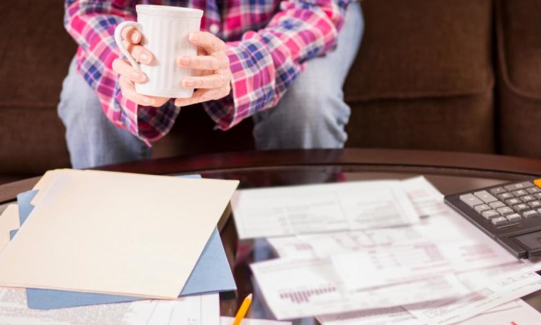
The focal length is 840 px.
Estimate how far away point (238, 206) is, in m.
1.211
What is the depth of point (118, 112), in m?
1.395
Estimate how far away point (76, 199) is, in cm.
114.2
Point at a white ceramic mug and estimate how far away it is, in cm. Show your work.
Pixel: (163, 47)
Opposite edges: (163, 5), (163, 96)
Span in pixels = 96 - 5 = 91 px
Actual span: about 11.5 cm
Distance from the camera = focal length * actual span / span in pixels = 840 * 11.5 / 91 = 106.2 cm
